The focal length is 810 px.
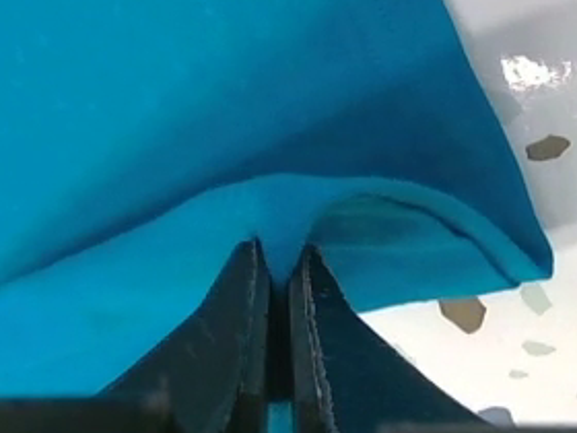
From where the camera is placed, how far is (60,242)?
0.264 meters

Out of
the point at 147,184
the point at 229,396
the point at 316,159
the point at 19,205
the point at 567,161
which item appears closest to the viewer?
the point at 229,396

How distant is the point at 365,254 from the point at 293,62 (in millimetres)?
52

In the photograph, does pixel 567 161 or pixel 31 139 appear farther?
pixel 31 139

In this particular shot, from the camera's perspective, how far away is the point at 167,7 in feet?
0.684

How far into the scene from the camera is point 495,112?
0.643ft

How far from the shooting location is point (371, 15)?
193mm

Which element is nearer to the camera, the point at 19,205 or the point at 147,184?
the point at 147,184

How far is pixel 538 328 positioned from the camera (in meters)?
0.225

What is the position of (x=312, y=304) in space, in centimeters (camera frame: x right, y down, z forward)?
(0.3, 1.2, 11.0)

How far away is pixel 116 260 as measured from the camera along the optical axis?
244 millimetres

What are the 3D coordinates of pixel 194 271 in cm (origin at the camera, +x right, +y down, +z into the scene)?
(-2.6, 1.5, 22.4)

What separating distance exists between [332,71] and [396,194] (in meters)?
0.035

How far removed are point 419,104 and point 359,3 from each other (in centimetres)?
2.9

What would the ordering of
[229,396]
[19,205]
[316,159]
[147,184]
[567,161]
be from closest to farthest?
[229,396]
[567,161]
[316,159]
[147,184]
[19,205]

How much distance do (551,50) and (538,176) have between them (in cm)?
3.3

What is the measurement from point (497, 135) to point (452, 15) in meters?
0.032

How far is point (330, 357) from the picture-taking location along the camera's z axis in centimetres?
9.2

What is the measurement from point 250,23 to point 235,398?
0.141 meters

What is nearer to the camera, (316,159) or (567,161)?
(567,161)

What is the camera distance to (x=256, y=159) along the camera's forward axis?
224 mm

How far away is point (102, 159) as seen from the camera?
0.241m

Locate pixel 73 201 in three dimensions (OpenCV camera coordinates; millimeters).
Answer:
(-67, -5, 253)
